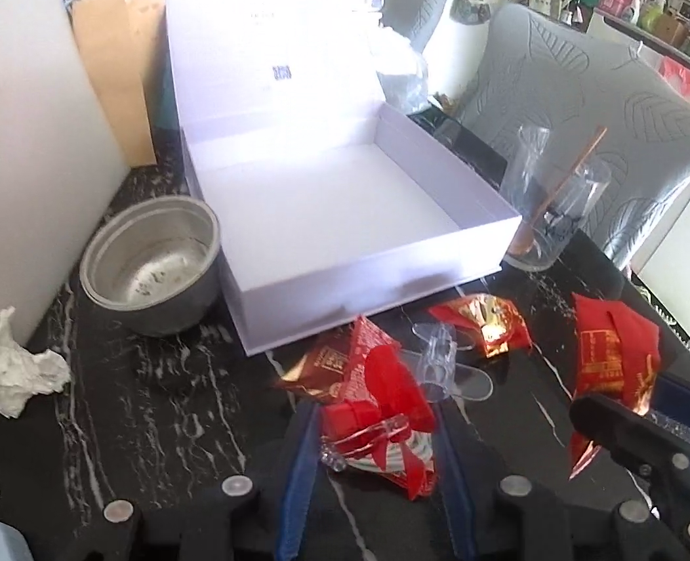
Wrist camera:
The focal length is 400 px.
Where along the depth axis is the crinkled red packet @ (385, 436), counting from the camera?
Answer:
4.3 inches
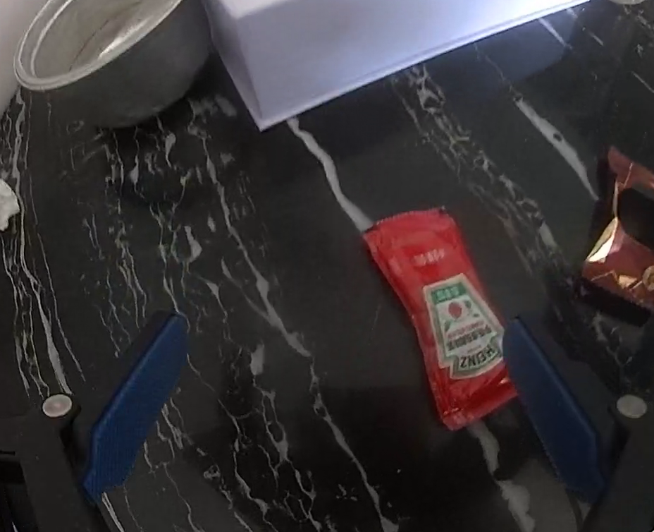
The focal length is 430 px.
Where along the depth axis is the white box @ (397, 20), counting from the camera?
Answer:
6.1 inches
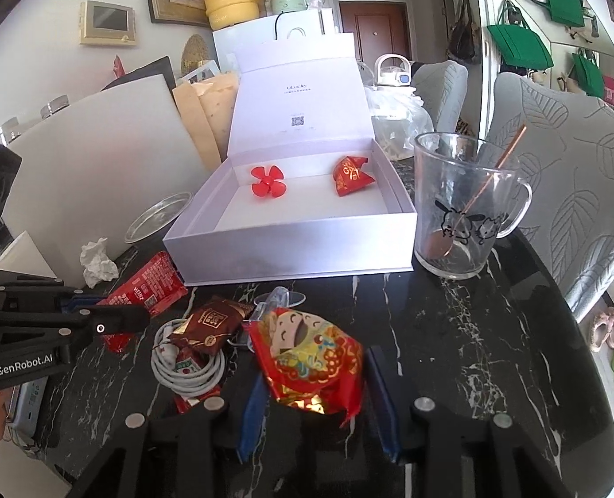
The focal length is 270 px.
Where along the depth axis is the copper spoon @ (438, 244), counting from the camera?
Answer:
7.8 inches
